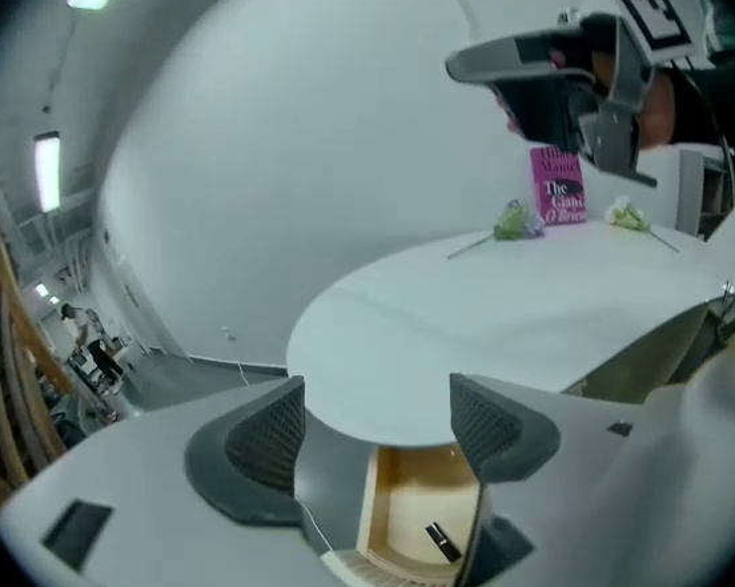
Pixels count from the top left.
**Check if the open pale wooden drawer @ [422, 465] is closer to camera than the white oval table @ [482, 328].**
no

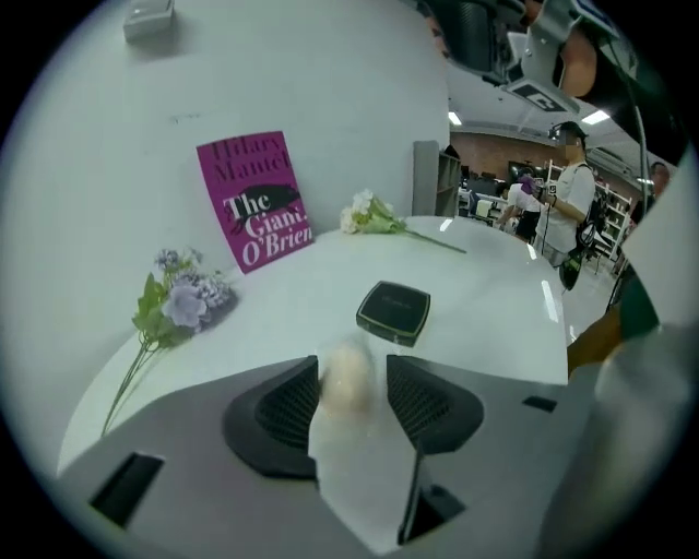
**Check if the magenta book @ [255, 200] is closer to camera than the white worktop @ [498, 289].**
no

